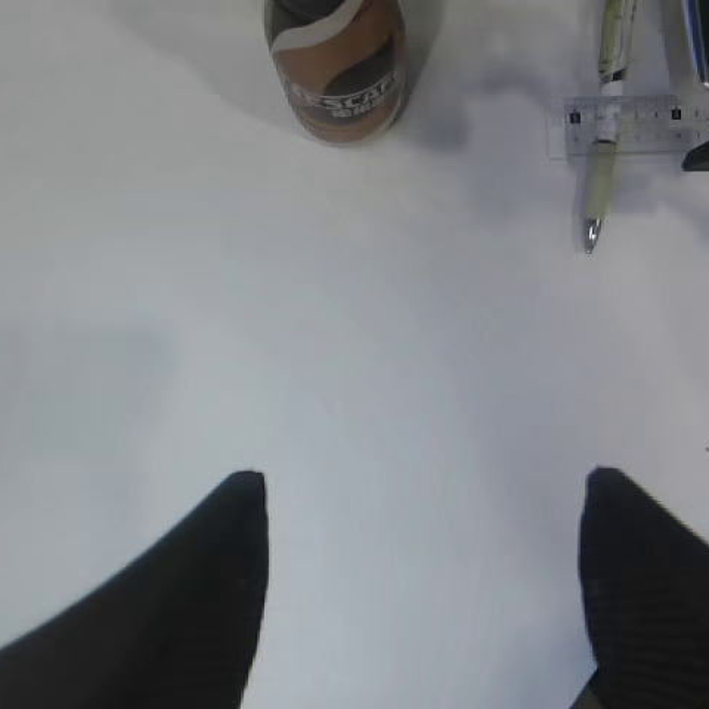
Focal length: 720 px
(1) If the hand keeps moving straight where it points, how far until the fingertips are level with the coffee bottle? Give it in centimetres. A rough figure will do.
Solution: 19
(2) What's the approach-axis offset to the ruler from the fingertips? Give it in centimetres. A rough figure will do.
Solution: 28
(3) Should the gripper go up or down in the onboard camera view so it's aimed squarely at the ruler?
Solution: up
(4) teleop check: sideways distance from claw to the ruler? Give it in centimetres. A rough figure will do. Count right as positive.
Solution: +12
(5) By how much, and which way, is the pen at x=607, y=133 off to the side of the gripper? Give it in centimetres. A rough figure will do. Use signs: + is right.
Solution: +9
